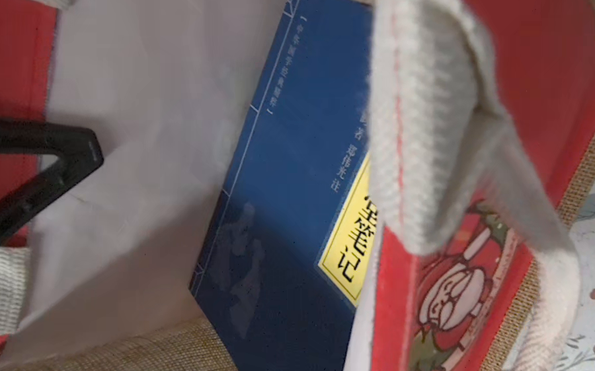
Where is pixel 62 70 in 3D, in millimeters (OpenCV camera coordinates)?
(-82, -38, 188)

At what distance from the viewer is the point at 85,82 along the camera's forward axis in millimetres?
195

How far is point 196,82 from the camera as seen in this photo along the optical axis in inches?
8.70

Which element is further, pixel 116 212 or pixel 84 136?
pixel 116 212

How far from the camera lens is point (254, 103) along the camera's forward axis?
0.237 meters

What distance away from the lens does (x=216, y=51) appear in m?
0.219

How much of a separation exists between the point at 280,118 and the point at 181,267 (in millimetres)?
95

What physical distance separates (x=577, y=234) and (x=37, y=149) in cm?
26.4

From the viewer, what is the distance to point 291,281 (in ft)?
0.684

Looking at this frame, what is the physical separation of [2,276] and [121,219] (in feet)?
0.152

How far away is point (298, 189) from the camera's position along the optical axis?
0.211 m

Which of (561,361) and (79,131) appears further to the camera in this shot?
(561,361)

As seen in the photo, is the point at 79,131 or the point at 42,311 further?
the point at 42,311

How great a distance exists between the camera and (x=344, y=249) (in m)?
0.184

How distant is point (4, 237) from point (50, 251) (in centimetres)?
2.8

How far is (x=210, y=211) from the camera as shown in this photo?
252 mm

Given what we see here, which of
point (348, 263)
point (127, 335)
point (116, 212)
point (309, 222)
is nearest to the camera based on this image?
point (348, 263)

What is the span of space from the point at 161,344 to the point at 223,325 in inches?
1.51

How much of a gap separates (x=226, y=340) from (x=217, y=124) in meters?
0.102

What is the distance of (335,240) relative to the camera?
0.188 meters

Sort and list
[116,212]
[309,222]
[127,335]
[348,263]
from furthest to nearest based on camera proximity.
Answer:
[127,335] → [116,212] → [309,222] → [348,263]

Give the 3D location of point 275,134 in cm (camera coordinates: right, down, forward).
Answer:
(-0.8, -2.2, 22.6)

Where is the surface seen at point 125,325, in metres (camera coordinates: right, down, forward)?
(-0.085, 0.069, 0.252)
